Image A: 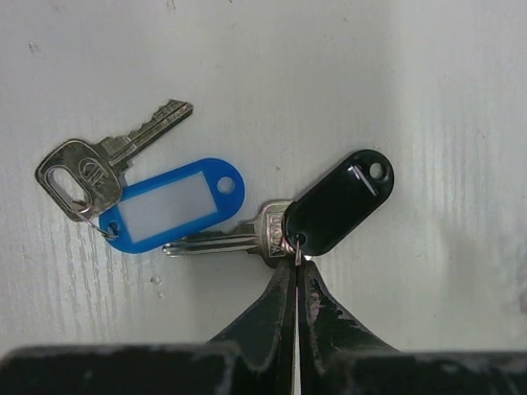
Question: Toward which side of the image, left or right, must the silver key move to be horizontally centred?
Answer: Right.

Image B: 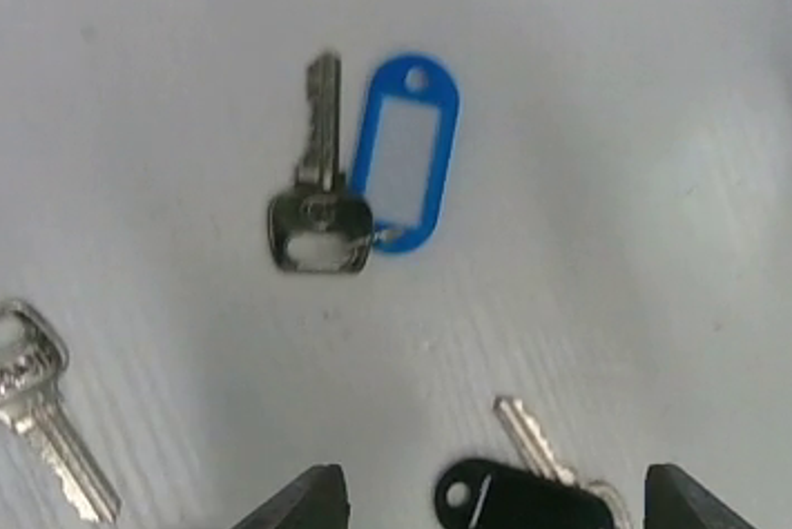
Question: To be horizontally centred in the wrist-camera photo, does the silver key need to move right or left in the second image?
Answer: Right.

